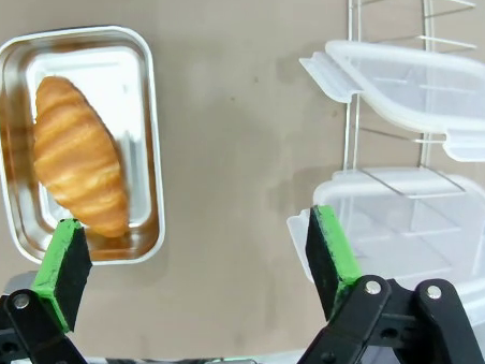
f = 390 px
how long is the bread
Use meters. Approximately 0.135 m.
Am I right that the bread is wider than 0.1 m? no
